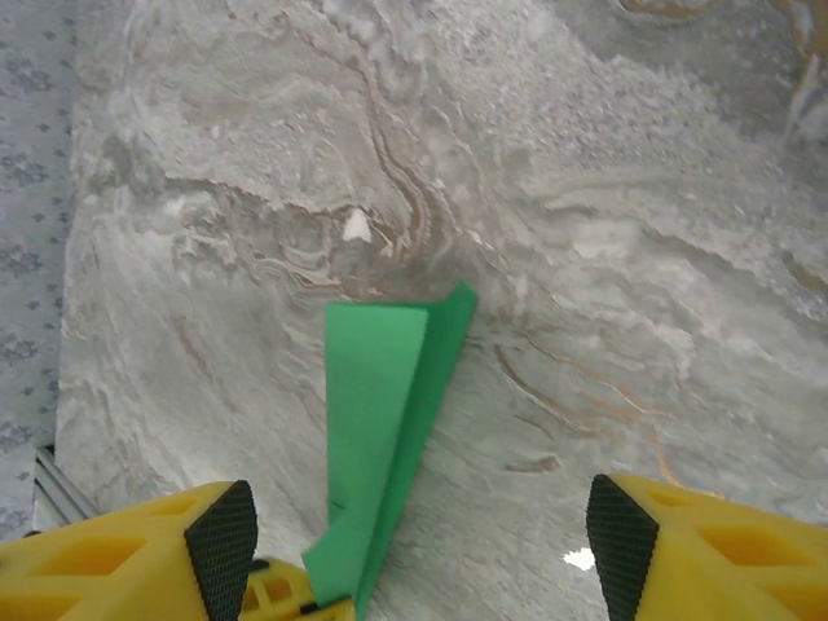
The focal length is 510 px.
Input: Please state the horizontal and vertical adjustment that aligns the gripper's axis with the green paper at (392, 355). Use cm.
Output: left: 1.0 cm, then down: 2.7 cm
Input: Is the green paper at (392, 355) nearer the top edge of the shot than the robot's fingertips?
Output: yes
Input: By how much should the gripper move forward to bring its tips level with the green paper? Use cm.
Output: 10.1 cm
